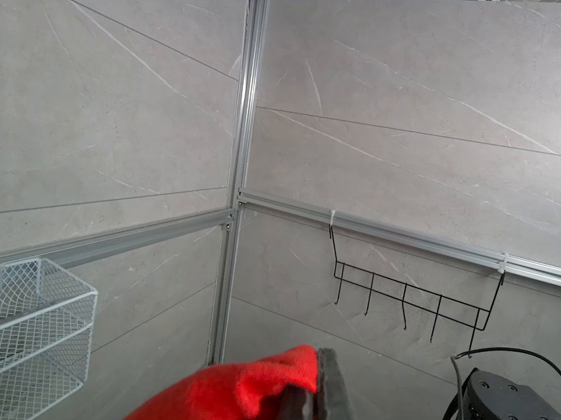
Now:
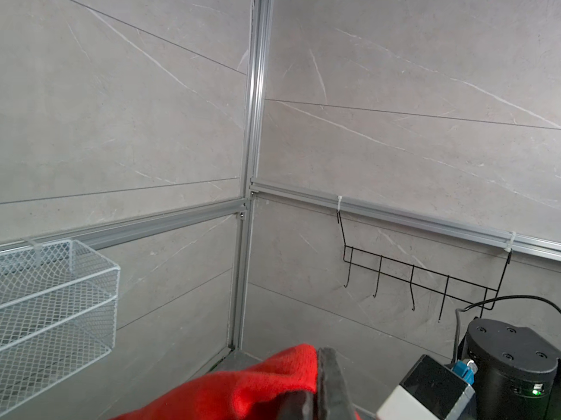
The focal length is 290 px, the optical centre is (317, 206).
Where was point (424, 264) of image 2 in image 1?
[416, 283]
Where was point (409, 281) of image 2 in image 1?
[401, 299]
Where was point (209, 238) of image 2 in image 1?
[192, 250]
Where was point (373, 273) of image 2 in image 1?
[365, 290]
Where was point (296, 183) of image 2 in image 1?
[287, 195]
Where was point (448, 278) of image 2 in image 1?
[440, 297]
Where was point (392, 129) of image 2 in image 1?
[387, 144]
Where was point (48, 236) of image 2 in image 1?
[12, 253]
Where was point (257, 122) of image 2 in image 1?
[247, 130]
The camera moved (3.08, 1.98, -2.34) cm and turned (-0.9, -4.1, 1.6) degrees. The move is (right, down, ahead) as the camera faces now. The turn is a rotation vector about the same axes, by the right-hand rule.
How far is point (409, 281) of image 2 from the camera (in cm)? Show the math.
Same point in image 1: (401, 299)
Lens distortion: small, but non-square pixels can throw off triangulation
Depth by eye: about 68.6 cm
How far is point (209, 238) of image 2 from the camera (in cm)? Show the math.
Same point in image 1: (192, 250)
Lens distortion: small
Corrected for the turn = (192, 250) rotated by (0.9, 4.1, -1.6) degrees = (217, 247)
Shift in y = 247 - 238 = 9 px, too small to triangulate
Depth by eye: about 73.5 cm
